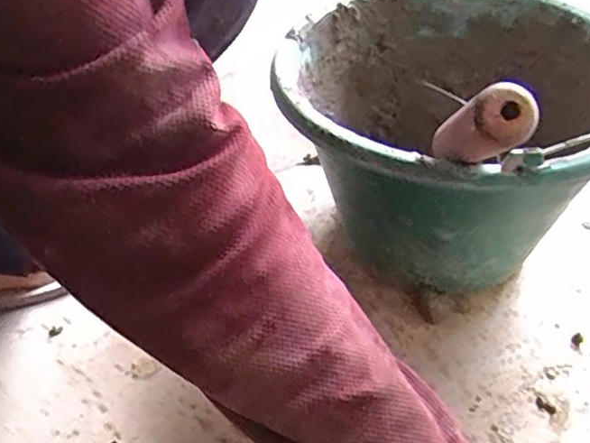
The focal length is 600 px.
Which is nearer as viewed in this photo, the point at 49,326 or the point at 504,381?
the point at 504,381

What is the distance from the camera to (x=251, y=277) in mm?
262

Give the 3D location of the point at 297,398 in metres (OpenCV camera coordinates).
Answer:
(0.001, 0.079, 0.267)

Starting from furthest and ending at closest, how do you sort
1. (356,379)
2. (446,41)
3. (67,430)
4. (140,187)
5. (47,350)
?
(446,41), (47,350), (67,430), (356,379), (140,187)

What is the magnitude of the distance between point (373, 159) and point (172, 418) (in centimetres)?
23.4

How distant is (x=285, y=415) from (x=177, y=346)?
0.057 meters

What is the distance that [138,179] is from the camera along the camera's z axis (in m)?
0.245

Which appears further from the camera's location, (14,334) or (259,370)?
(14,334)

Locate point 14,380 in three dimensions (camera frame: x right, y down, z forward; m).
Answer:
(-0.210, 0.120, 0.466)

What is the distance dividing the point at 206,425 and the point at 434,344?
183 mm

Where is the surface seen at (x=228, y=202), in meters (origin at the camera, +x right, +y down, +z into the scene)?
(-0.028, -0.008, 0.257)

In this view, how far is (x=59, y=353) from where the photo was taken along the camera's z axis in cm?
48.2

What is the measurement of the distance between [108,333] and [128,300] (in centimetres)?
25.2

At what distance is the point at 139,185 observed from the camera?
24.5 centimetres

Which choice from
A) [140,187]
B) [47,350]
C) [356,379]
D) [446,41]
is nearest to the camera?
[140,187]

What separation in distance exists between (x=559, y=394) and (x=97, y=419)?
0.335m

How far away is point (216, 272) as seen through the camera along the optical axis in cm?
25.9

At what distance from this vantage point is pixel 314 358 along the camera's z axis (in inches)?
10.57

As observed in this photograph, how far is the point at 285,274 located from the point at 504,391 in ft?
0.825

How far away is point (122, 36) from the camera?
0.735 ft

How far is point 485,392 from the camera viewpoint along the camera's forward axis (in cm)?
43.7

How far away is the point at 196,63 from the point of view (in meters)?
0.254

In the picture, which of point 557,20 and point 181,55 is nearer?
point 181,55
